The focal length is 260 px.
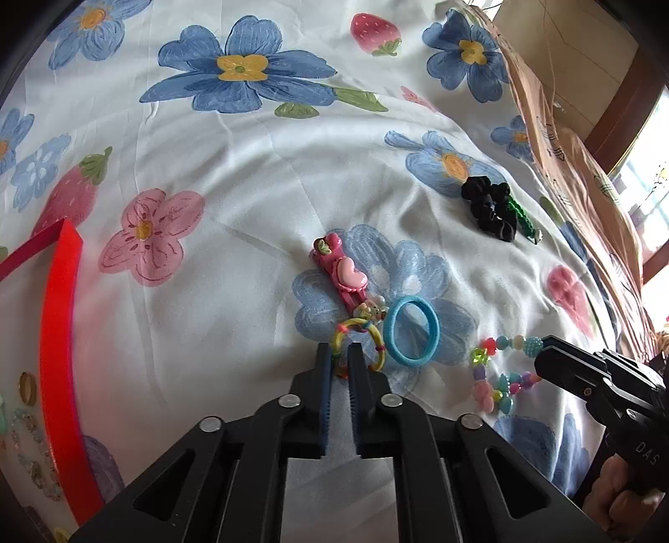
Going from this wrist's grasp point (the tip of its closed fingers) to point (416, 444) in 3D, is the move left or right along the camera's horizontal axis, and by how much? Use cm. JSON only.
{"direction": "right", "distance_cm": 2.2}

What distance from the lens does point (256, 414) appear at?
0.072 meters

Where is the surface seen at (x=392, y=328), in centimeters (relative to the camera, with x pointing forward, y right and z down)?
(13.0, 2.8, 2.2)

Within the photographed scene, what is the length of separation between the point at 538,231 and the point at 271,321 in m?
0.300

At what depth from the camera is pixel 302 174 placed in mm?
175

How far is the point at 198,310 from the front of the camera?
11.8 centimetres

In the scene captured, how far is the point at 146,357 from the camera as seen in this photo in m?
0.098

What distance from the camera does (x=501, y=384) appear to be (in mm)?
130

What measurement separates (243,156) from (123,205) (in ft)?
0.331

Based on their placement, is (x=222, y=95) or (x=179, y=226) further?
(x=222, y=95)

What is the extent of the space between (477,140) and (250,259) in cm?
55.3

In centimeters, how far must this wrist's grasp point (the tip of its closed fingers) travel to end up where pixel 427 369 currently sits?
5.0

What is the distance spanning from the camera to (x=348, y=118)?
0.799 ft

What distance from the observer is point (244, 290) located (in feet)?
0.423

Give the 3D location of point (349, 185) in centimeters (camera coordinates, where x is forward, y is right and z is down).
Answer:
(18.2, 0.8, -7.5)

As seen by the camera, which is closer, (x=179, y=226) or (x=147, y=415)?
(x=147, y=415)

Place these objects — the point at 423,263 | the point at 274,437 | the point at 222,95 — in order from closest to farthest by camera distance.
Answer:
the point at 274,437, the point at 423,263, the point at 222,95

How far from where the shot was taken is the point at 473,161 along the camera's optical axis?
270mm

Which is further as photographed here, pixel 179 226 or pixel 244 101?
pixel 244 101

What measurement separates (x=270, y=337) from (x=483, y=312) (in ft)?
0.457

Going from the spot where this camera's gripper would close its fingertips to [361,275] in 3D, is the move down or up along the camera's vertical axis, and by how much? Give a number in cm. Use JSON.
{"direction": "up", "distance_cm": 4.1}

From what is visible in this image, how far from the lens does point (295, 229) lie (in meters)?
0.155

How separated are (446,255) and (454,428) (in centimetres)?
13.6

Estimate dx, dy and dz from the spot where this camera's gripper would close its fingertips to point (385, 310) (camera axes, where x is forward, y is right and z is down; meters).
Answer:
(0.009, 0.026, -0.022)

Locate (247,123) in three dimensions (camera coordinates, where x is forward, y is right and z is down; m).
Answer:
(0.193, -0.085, -0.151)

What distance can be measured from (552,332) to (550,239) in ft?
0.541

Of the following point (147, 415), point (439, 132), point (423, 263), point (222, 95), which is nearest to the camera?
point (147, 415)
